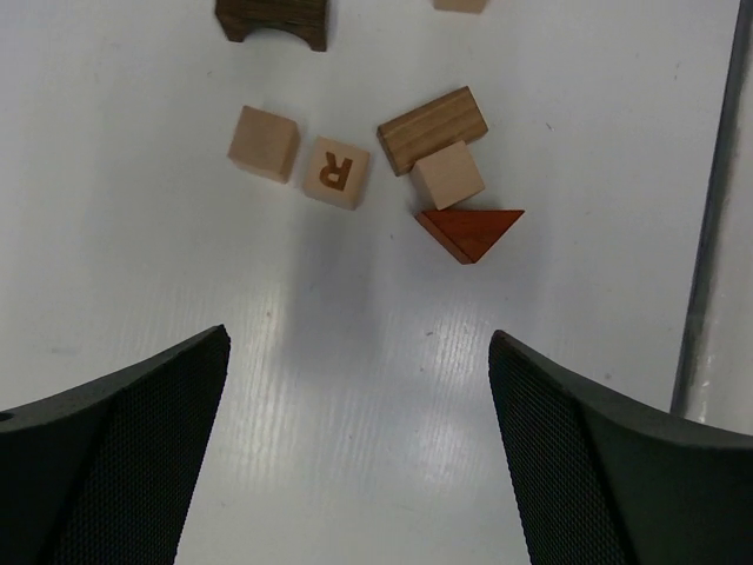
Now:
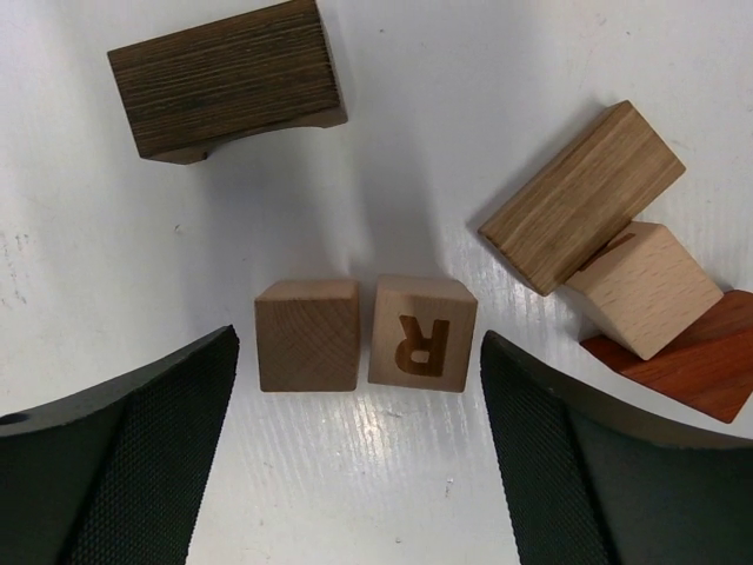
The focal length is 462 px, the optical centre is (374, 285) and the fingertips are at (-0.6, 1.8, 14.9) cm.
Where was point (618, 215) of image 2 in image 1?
[448, 141]
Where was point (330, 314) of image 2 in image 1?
[280, 125]
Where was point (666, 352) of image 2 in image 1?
[450, 210]
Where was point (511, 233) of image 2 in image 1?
[391, 130]
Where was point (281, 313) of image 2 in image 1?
[255, 115]
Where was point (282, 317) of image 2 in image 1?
[255, 117]
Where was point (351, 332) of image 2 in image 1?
[289, 139]
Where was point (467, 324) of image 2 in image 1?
[362, 165]
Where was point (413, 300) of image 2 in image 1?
[335, 144]
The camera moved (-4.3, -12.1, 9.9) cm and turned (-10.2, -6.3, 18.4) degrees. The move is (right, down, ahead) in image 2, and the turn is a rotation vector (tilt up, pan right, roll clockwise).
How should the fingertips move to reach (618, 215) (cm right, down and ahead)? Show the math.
Same point in image 1: (448, 141)
Lens distortion: small
Without the rotation = (448, 141) rotated by (10.2, 6.3, -18.4) degrees = (440, 15)
Parallax in y = 15 − 215 = -200 px
Pixels from centre = 15 − 285 = -270 px
Depth = (focal length × move down − pixels from centre × move ahead) ÷ parallax = (462 × (-12.1) − (-270) × 9.9) ÷ (-200) = (-5590.2 − (-2673)) ÷ (-200) = -2917.2 ÷ (-200) = 14.6 cm
Right of the camera = (x − centre x) × depth ÷ focal length = (618 − 374) × 14.6 ÷ 462 = 7.7 cm
Down from the camera = (y − centre y) × depth ÷ focal length = (215 − 285) × 14.6 ÷ 462 = -2.2 cm
Offset = (right, down, depth) − fingertips = (7.7, -2.2, 14.6) − (-0.6, 1.8, 14.9) = (8.3, -4.0, -0.3) cm
Is that point where the fingertips would close? no
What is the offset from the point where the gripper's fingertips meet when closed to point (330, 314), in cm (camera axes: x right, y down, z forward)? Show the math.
Same point in image 1: (280, 125)
Lens distortion: small
Without the rotation = (280, 125) rotated by (10.2, 6.3, -18.4) degrees = (265, 65)
Parallax in y = 65 − 314 = -249 px
Pixels from centre = 65 − 285 = -220 px
Depth = (focal length × move down − pixels from centre × move ahead) ÷ parallax = (462 × (-12.1) − (-220) × 9.9) ÷ (-249) = (-5590.2 − (-2178)) ÷ (-249) = -3412.2 ÷ (-249) = 13.7 cm
Right of the camera = (x − centre x) × depth ÷ focal length = (330 − 374) × 13.7 ÷ 462 = -1.3 cm
Down from the camera = (y − centre y) × depth ÷ focal length = (314 − 285) × 13.7 ÷ 462 = 0.9 cm
Offset = (right, down, depth) − fingertips = (-1.3, 0.9, 13.7) − (-0.6, 1.8, 14.9) = (-0.7, -0.9, -1.2) cm
Is that point where the fingertips would close? maybe
